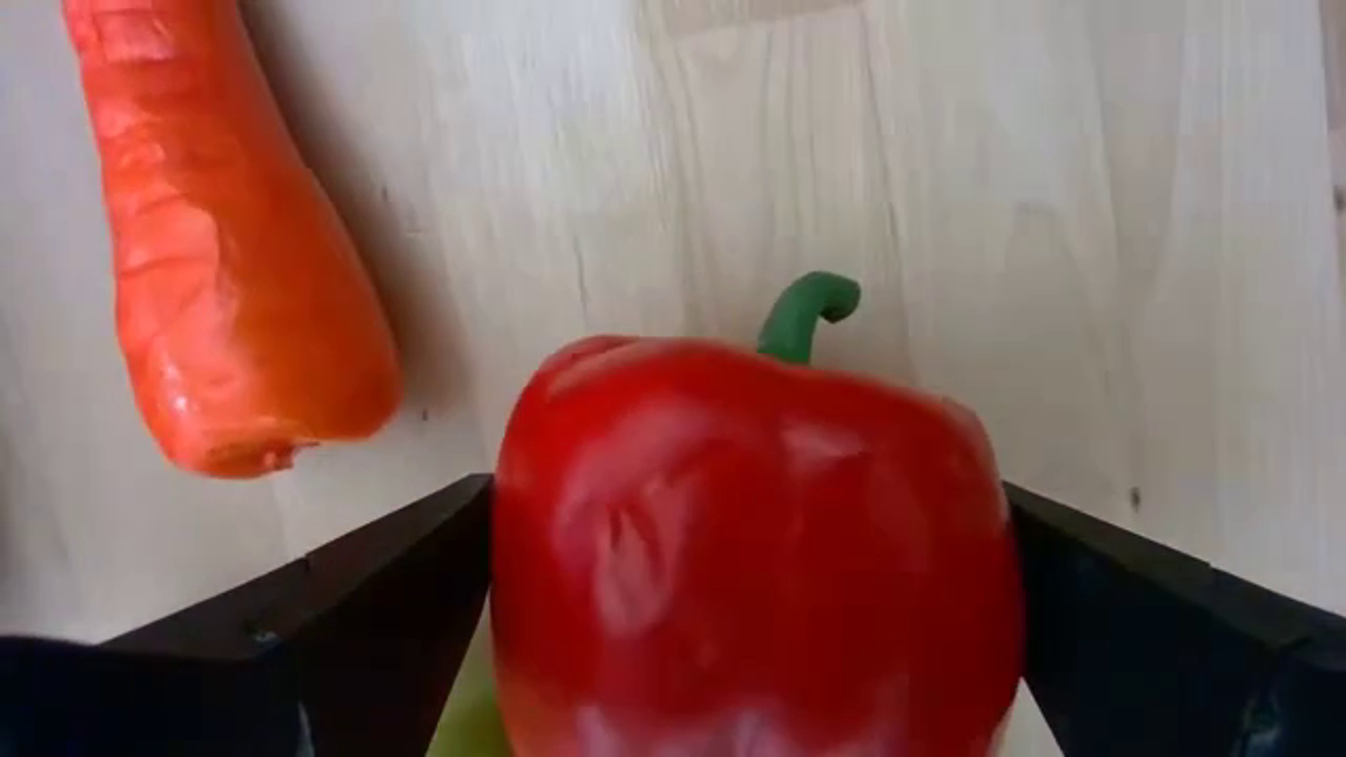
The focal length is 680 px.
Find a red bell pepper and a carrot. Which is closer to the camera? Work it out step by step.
Red bell pepper: at (756, 551), depth ≈ 7.2 cm
Carrot: at (221, 242), depth ≈ 10.9 cm
Comparison: 7.2 < 10.9
Answer: red bell pepper
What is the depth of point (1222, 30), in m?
0.138
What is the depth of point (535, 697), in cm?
8.0
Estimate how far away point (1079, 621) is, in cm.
8.1
